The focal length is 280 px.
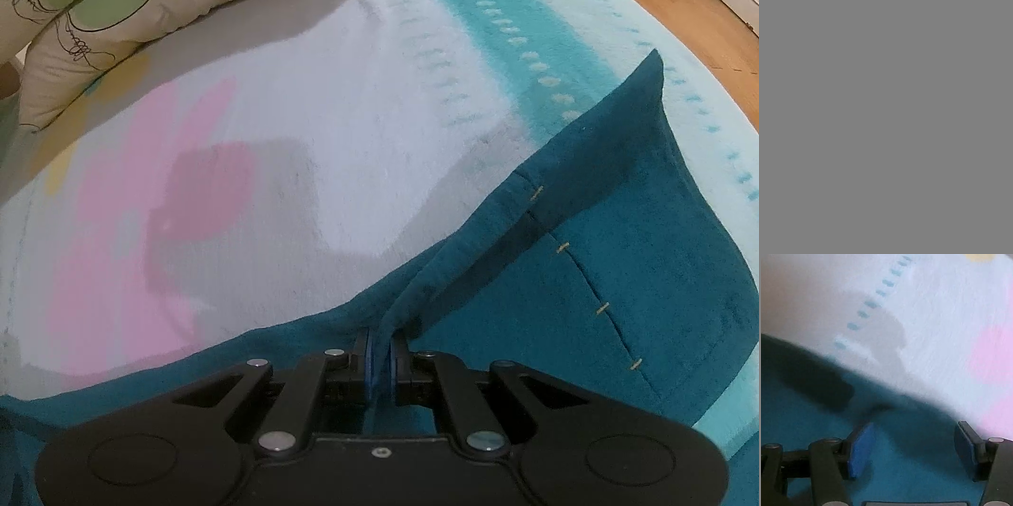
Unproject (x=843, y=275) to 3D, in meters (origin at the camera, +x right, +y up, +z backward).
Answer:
(-0.047, 0.107, -0.273)

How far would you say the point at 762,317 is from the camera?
0.234m

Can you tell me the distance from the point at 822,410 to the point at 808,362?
3.9 cm

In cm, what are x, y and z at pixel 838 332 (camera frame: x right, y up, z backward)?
(-4.4, 4.2, -24.8)

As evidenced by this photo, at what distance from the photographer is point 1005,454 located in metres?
0.090

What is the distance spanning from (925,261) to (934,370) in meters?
0.144

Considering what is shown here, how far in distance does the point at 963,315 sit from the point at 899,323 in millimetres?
79

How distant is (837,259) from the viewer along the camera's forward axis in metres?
0.279

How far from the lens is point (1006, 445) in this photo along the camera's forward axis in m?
0.098

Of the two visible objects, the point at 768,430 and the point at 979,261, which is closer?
the point at 768,430

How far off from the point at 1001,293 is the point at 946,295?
0.088 meters

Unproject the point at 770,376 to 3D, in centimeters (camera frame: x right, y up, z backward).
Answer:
(-8.9, 0.2, -19.9)

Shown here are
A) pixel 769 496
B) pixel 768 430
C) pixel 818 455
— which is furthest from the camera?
pixel 768 430

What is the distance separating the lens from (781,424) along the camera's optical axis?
0.619 ft

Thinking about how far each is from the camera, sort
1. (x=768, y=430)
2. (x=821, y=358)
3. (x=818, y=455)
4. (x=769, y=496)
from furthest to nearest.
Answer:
1. (x=821, y=358)
2. (x=768, y=430)
3. (x=818, y=455)
4. (x=769, y=496)

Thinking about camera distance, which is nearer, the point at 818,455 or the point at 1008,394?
the point at 818,455

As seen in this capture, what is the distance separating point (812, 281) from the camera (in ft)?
0.856

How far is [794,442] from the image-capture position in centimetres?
18.6

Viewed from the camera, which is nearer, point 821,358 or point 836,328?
point 821,358

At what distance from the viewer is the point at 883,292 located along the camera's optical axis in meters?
0.278

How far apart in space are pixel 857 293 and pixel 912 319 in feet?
0.200

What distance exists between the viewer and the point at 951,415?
24.2 centimetres

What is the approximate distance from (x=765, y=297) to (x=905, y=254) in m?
0.169
